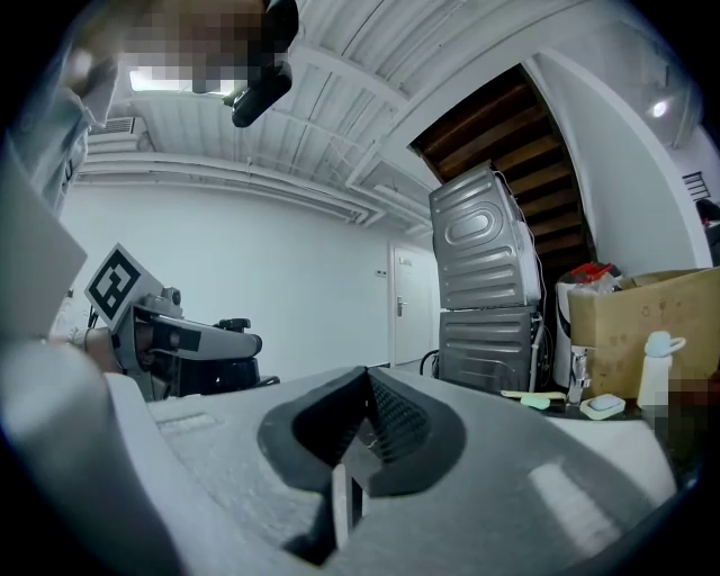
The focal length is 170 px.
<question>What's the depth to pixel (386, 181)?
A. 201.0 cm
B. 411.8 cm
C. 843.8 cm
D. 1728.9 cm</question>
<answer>A</answer>
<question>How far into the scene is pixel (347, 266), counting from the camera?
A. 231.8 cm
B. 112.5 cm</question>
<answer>A</answer>
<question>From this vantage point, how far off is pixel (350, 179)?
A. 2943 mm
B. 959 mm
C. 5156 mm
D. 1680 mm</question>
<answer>D</answer>
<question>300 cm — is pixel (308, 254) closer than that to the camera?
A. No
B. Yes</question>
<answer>B</answer>
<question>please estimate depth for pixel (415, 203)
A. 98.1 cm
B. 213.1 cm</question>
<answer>B</answer>
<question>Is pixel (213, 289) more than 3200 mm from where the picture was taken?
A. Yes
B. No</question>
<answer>B</answer>
